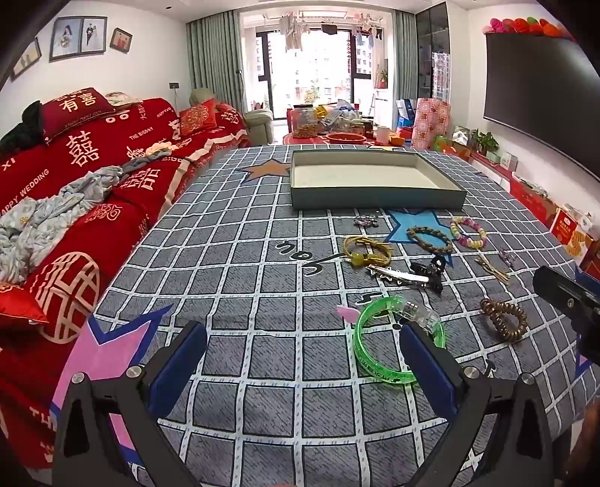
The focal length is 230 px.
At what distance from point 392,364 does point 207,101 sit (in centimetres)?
256.5

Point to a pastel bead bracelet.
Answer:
[468, 232]

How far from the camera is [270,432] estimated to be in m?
0.116

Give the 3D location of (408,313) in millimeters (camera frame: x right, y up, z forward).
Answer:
(88, -48, 176)

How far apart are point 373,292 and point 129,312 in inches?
9.90

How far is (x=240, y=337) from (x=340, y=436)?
108mm

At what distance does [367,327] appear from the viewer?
177 millimetres

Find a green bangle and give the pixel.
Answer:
[378, 356]

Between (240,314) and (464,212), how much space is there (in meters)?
0.370

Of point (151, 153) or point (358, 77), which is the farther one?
point (358, 77)

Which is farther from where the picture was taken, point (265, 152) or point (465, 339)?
point (265, 152)

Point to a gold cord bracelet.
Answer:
(365, 249)

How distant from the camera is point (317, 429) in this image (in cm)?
11.7

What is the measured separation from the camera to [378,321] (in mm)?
180

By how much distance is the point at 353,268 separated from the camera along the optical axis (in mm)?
231

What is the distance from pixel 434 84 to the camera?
79.62 inches

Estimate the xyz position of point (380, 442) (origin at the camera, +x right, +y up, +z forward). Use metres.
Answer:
(0.049, -0.117, 0.105)

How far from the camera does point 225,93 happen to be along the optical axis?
267.7 cm

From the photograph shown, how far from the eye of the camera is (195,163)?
1.211 m

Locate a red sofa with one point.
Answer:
[53, 159]

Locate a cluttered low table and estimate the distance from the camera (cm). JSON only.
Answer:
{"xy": [329, 127], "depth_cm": 132.6}

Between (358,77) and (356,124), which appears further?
(358,77)

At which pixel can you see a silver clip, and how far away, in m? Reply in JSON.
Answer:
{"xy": [397, 275], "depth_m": 0.212}
